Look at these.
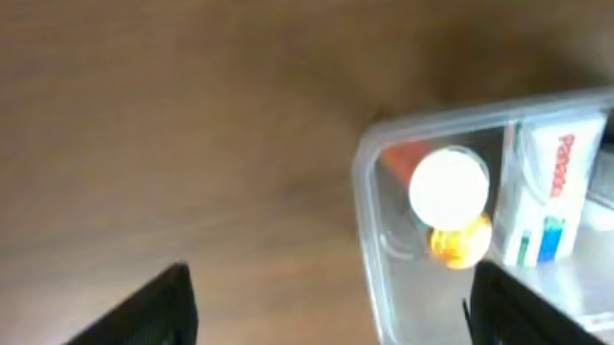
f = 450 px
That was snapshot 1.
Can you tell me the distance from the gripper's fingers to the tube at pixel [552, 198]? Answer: 0.238 meters.
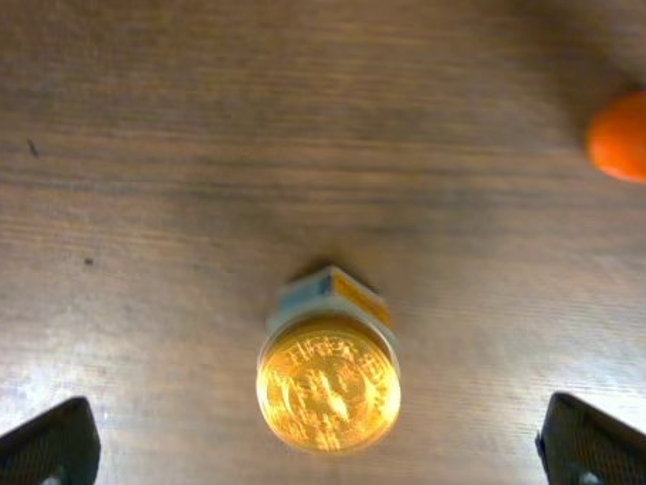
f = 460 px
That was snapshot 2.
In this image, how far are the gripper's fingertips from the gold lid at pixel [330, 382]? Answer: 0.026 meters.
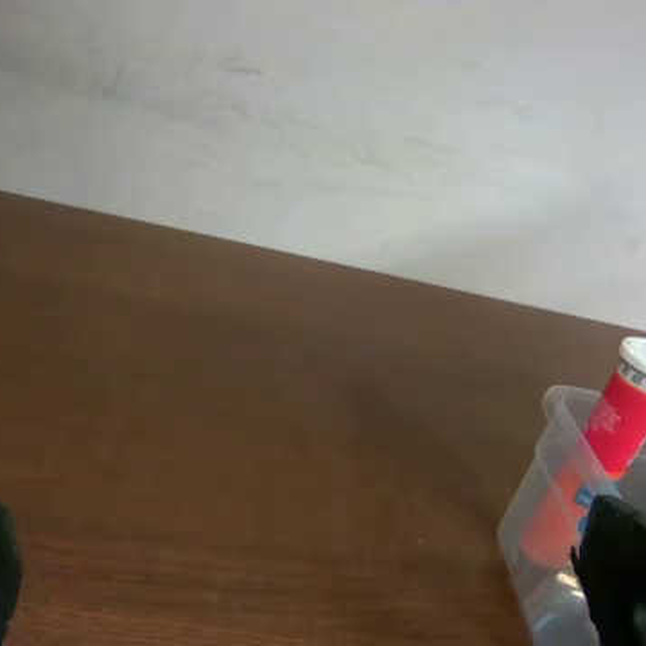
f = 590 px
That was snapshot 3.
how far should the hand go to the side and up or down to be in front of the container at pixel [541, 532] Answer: Right by 0.118 meters and down by 0.149 meters.
